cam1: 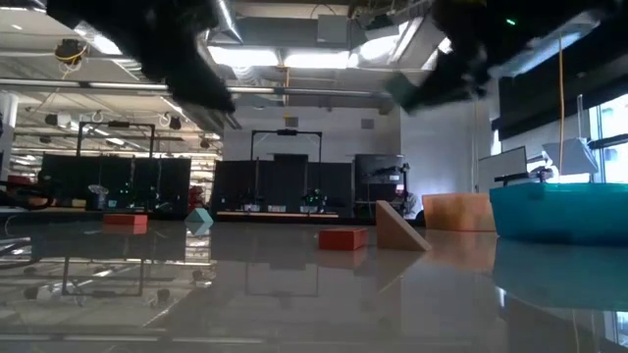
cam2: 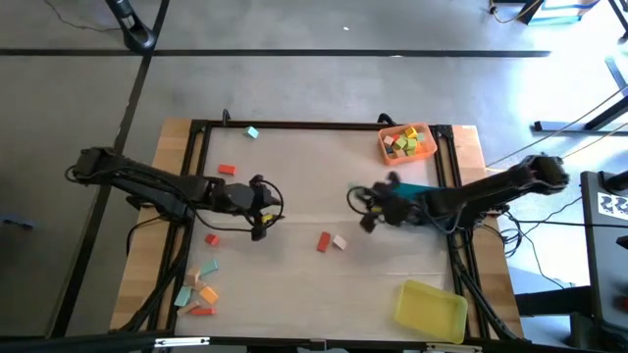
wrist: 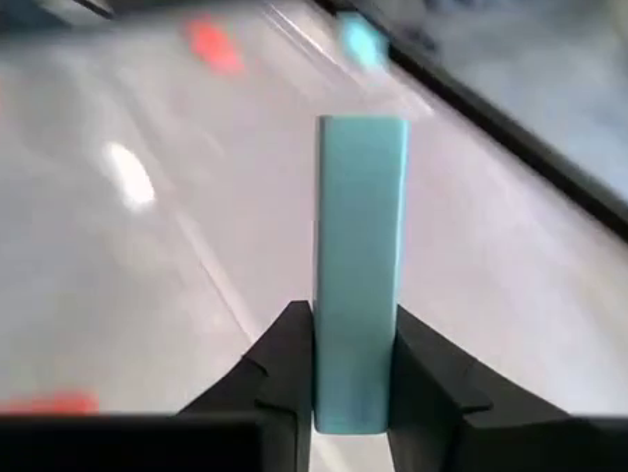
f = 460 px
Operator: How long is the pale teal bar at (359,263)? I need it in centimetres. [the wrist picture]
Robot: 5.8
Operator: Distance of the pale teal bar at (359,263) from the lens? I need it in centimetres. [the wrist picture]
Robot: 8.1
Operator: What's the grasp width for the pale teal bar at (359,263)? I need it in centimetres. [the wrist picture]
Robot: 1.5
